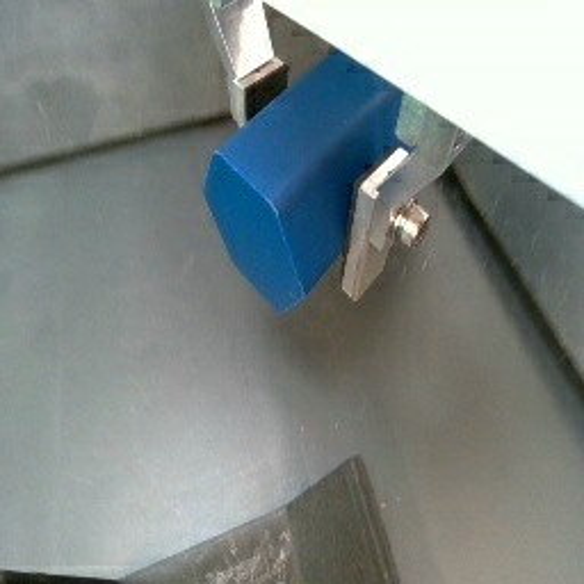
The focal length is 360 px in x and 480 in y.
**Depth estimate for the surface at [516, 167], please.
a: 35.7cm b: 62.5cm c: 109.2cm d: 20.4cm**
d

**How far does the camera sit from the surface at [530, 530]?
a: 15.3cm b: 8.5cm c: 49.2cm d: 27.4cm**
a

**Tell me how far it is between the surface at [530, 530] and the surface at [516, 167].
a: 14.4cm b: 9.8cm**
a

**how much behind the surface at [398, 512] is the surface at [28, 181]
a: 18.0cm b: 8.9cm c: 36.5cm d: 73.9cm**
b

